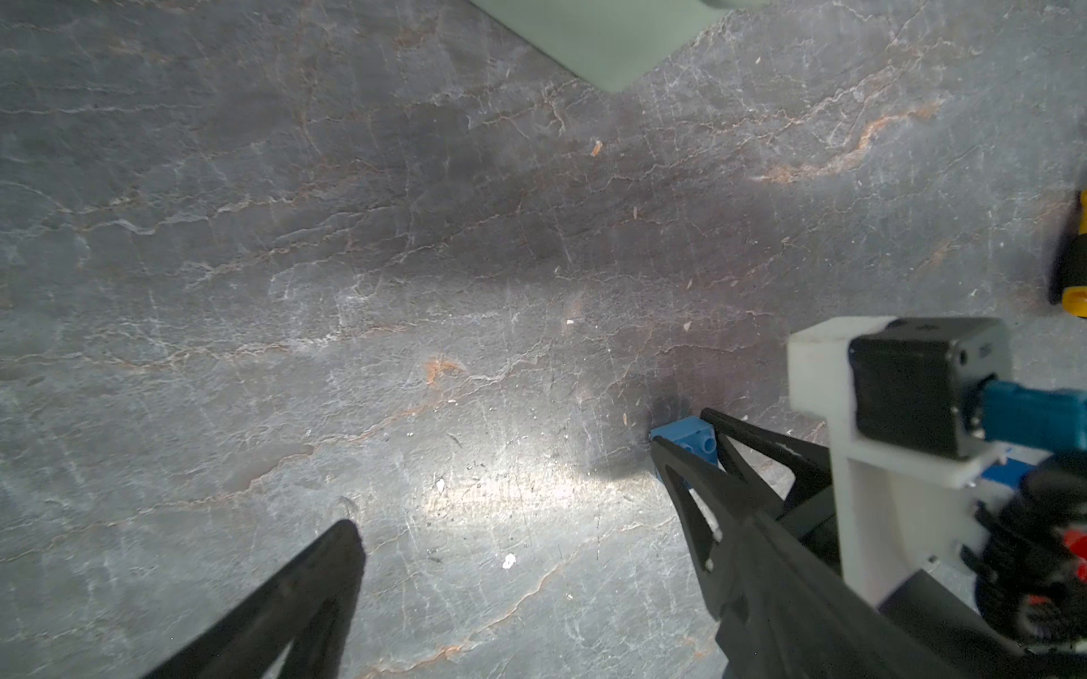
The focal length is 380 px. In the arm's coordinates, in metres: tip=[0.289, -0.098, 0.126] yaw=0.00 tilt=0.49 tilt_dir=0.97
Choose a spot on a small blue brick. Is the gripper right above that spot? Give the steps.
Small blue brick: pixel (688, 432)
Spot straight below the gripper: (484, 415)
Error right in the image ≈ 0.116 m
Error up in the image ≈ -0.015 m
Image right, in the arm's axes = (cos(yaw), sin(yaw)) = (cos(0.00), sin(0.00)) = (1.000, 0.000)
Image up, in the arm's axes = (-sin(yaw), cos(yaw)) = (0.000, 1.000)
Move = error right × image right + error up × image up = 0.116 × (1.000, 0.000) + (-0.015) × (0.000, 1.000) = (0.116, -0.015) m
Goal = tip + move = (0.289, -0.098) + (0.116, -0.015) = (0.405, -0.113) m
Length of the move = √(0.116² + (-0.015)²) = 0.117 m
Lined up (within 0.02 m)? 0.117 ≥ 0.02, so no
